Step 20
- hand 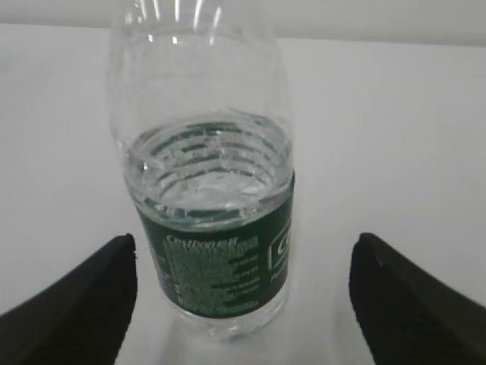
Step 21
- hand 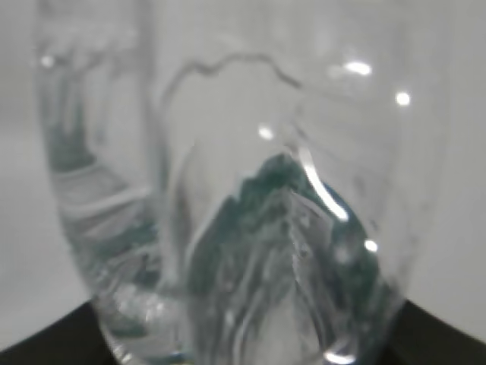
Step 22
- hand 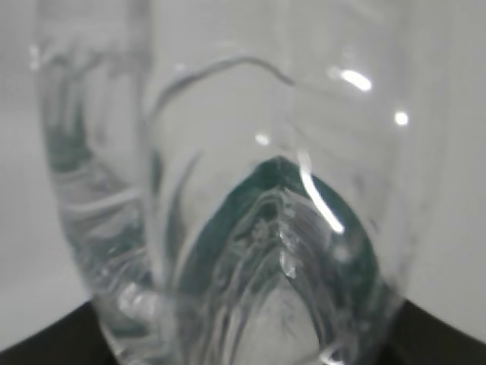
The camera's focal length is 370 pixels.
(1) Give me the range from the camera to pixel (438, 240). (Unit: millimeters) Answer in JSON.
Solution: {"estimate_mm": 353}
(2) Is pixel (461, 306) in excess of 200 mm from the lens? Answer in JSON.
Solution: {"estimate": true}
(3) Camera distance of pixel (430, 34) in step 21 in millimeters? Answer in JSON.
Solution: {"estimate_mm": 372}
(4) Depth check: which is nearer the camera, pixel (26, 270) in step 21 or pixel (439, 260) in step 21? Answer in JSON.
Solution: {"estimate": "pixel (26, 270) in step 21"}
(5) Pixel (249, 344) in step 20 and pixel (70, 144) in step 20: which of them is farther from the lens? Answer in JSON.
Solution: {"estimate": "pixel (70, 144) in step 20"}
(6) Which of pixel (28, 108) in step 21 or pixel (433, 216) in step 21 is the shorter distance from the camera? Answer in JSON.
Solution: {"estimate": "pixel (28, 108) in step 21"}
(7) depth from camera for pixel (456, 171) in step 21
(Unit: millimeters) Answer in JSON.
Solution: {"estimate_mm": 365}
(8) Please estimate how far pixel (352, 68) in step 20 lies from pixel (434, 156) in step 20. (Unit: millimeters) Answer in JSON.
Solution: {"estimate_mm": 140}
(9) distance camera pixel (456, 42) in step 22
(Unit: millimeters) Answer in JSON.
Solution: {"estimate_mm": 368}
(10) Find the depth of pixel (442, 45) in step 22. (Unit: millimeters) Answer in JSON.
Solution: {"estimate_mm": 371}
